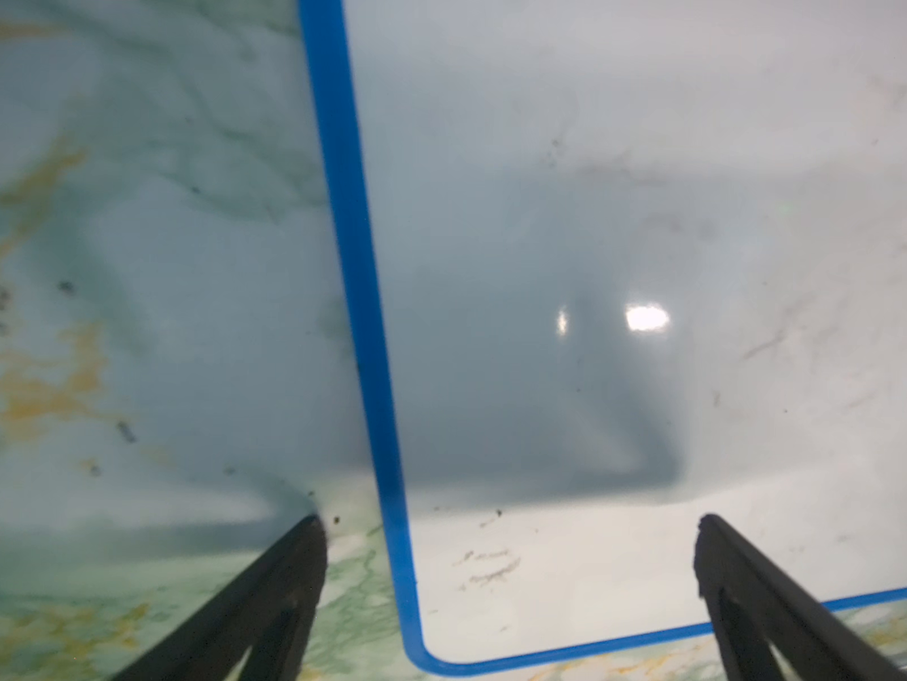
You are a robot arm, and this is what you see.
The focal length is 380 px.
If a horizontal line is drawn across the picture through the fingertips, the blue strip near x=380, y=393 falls above it.
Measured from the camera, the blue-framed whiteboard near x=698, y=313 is 3 inches away.
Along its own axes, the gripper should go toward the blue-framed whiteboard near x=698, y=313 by 2 inches to the right and 2 inches up.
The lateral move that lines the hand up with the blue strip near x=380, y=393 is 1 inch to the left.
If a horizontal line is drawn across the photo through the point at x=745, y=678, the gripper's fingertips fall above it.
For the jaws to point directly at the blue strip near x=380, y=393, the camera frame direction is up.
